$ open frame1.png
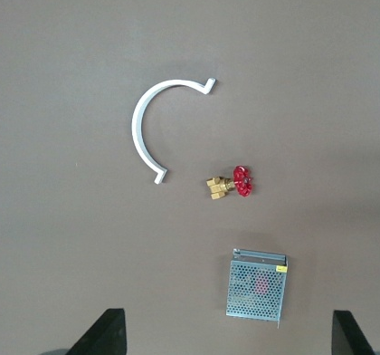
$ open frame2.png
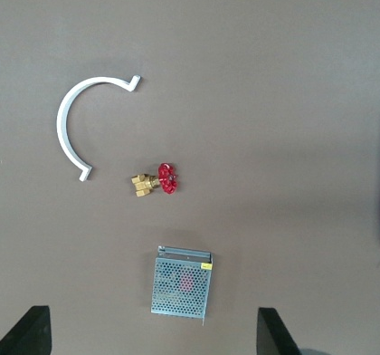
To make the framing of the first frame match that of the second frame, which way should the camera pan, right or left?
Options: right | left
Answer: right
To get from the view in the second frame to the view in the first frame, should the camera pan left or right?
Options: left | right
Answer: left
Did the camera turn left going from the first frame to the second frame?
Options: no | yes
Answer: no
